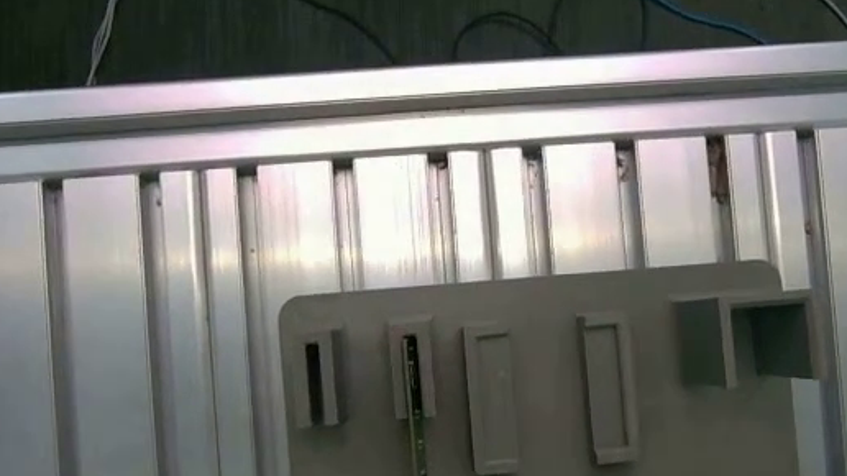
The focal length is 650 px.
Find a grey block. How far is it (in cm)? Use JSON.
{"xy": [719, 337], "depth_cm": 23.0}
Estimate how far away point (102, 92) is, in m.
0.27
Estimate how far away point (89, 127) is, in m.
0.27
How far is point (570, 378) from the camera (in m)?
0.26
